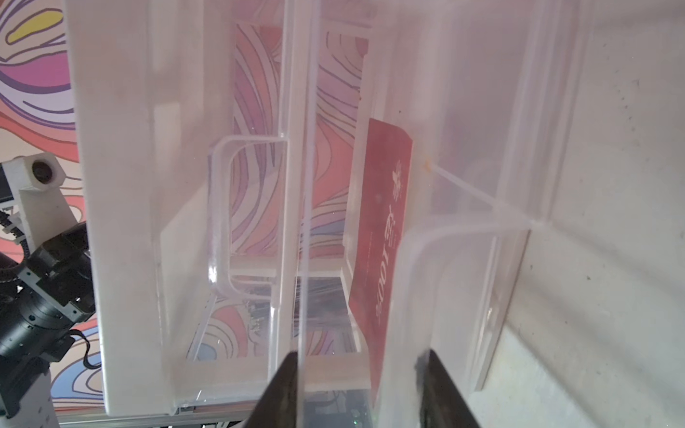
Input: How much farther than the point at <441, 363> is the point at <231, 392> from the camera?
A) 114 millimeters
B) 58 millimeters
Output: A) 114 millimeters
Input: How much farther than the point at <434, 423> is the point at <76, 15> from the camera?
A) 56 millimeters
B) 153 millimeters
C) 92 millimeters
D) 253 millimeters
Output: A) 56 millimeters
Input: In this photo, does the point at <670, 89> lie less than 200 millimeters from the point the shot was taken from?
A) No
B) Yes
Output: B) Yes
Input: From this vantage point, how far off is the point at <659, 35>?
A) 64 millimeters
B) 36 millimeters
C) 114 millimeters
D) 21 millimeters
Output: C) 114 millimeters
